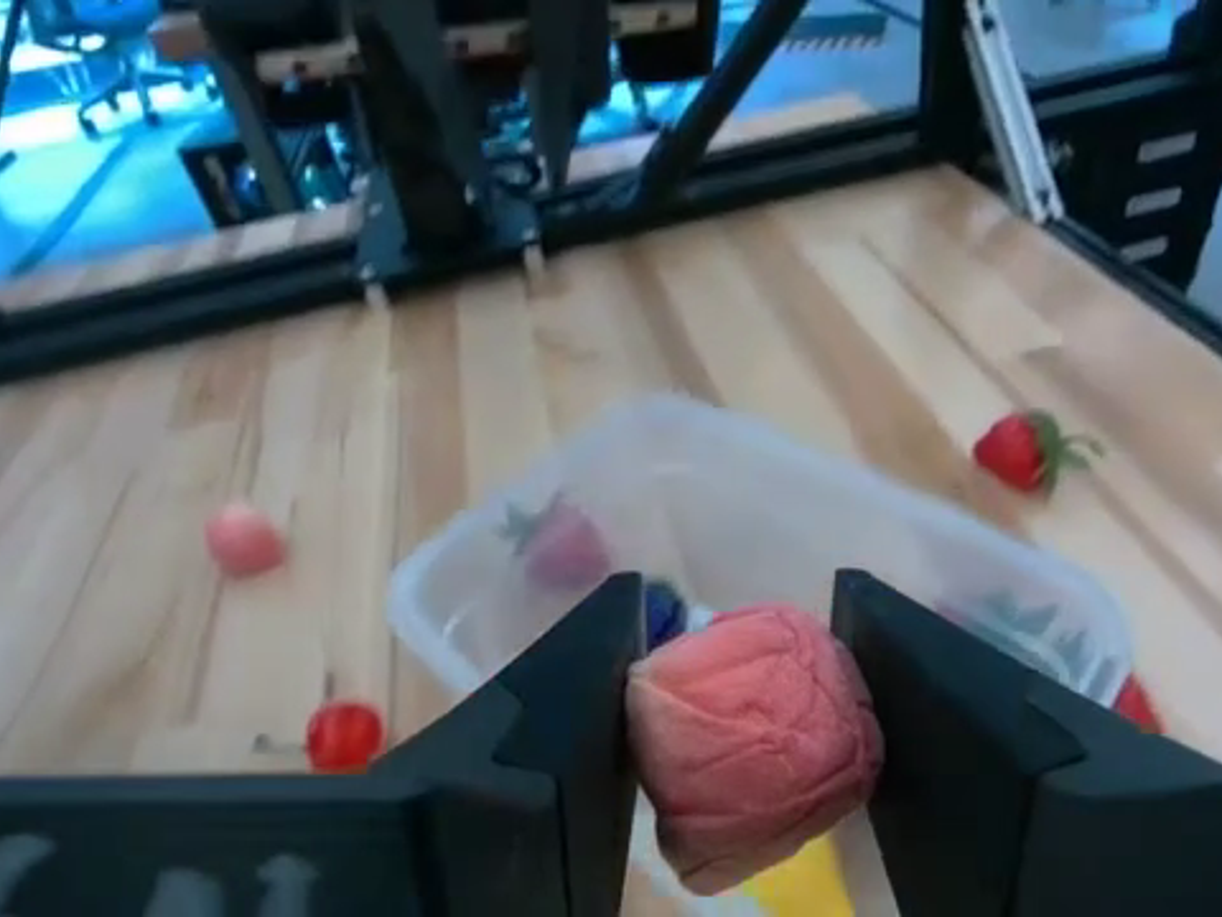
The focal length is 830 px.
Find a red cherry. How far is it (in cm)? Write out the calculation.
Position in the image: (342, 727)
Edges: (306, 737), (383, 737)
Size in pixels = 383 − 306 = 77 px
True size ≈ 2.5 cm
Depth = focal length × true size ÷ size in pixels = 830 × 2.5 ÷ 77 = 26.9 cm
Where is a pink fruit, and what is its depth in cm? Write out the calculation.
Position in the image: (240, 533)
Edges: (215, 515), (269, 569)
Size in pixels = √((269 − 215)² + (569 − 515)²) = 76 px
True size ≈ 3.3 cm
Depth = focal length × true size ÷ size in pixels = 830 × 3.3 ÷ 76 = 36.0 cm
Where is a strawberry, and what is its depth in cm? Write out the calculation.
Position in the image: (1027, 449)
Edges: (1011, 487), (1056, 423)
Size in pixels = √((1056 − 1011)² + (487 − 423)²) = 78 px
True size ≈ 3.1 cm
Depth = focal length × true size ÷ size in pixels = 830 × 3.1 ÷ 78 = 33.0 cm
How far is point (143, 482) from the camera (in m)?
0.43
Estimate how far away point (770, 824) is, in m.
0.08
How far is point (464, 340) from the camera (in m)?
0.50
